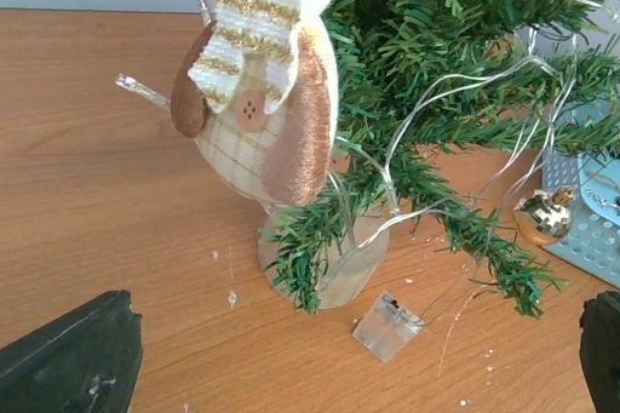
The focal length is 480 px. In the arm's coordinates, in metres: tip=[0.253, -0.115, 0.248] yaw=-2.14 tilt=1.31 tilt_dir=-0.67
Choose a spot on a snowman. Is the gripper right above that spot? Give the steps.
Snowman: pixel (268, 64)
Where the gripper would land: below the image
Offset right in the image ≈ -0.030 m
Offset up in the image ≈ 0.086 m
Image right, in the arm's axes = (cos(yaw), sin(yaw)) = (cos(-2.14), sin(-2.14)) = (-0.539, -0.842)
Image up, in the arm's axes = (-sin(yaw), cos(yaw)) = (0.842, -0.539)
Move = offset right · image right + offset up · image up = -0.030 · (-0.539, -0.842) + 0.086 · (0.842, -0.539) = (0.089, -0.021) m
Target = tip + move = (0.253, -0.115) + (0.089, -0.021) = (0.342, -0.136) m
Distance to move = √(0.089² + (-0.021)²) = 0.091 m
Lined up (within 0.02 m)? 0.091 ≥ 0.02, so no
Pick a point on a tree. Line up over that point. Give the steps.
Tree: pixel (480, 4)
Where the gripper would land: below the image
Offset right in the image ≈ 0.048 m
Offset up in the image ≈ 0.146 m
Image right, in the arm's axes = (cos(yaw), sin(yaw)) = (cos(-2.14), sin(-2.14)) = (-0.539, -0.842)
Image up, in the arm's axes = (-sin(yaw), cos(yaw)) = (0.842, -0.539)
Move = offset right · image right + offset up · image up = 0.048 · (-0.539, -0.842) + 0.146 · (0.842, -0.539) = (0.097, -0.119) m
Target = tip + move = (0.253, -0.115) + (0.097, -0.119) = (0.350, -0.234) m
Distance to move = √(0.097² + (-0.119)²) = 0.154 m
Lined up to begin with (within 0.02 m)? 0.154 ≥ 0.02, so no
